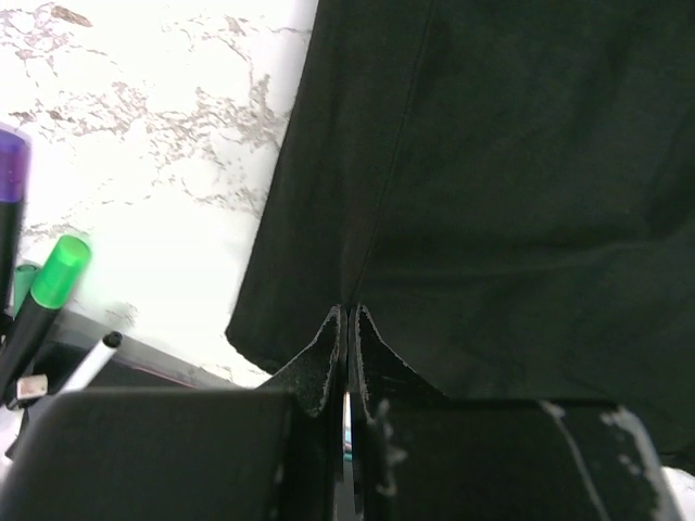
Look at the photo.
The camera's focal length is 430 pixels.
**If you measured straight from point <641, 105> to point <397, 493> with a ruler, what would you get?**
23.3 cm

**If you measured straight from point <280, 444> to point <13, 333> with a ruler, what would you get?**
26.4 cm

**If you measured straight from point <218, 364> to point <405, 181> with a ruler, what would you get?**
15.3 cm

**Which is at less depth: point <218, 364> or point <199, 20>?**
Point <199, 20>

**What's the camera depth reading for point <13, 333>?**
22.8 cm

